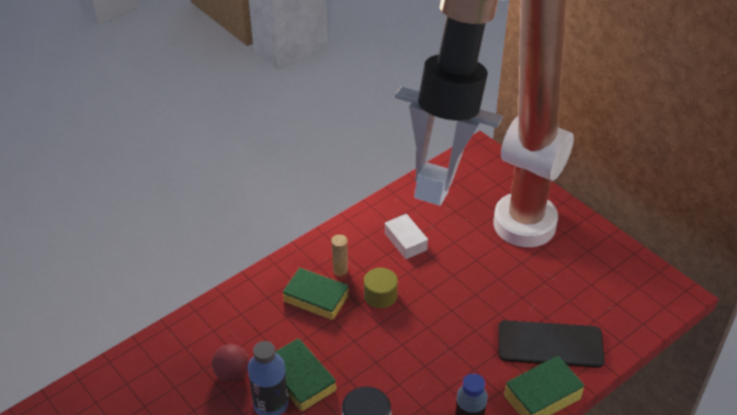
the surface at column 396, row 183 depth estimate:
1.80 m.
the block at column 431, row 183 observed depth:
1.24 m.
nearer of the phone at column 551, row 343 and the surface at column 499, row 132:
The phone at column 551, row 343.
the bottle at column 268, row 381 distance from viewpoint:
1.39 m.
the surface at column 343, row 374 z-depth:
1.51 m.
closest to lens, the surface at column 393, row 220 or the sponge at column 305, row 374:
The sponge at column 305, row 374.
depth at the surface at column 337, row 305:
1.58 m.
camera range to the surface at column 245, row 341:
1.55 m.
